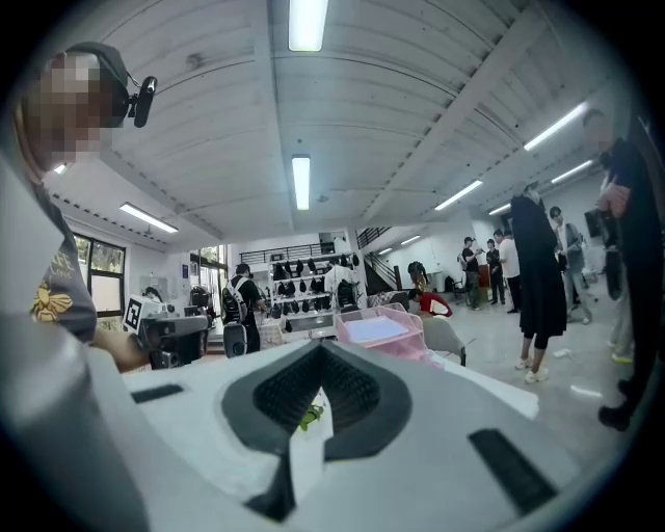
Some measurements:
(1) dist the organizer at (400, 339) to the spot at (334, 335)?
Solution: 3.10 m.
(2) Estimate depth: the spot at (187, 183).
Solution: 1.69 m.
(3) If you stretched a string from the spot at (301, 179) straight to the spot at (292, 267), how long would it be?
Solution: 1.99 m.
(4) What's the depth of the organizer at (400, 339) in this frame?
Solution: 0.41 m.
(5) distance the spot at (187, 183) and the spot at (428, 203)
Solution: 5.14 m.
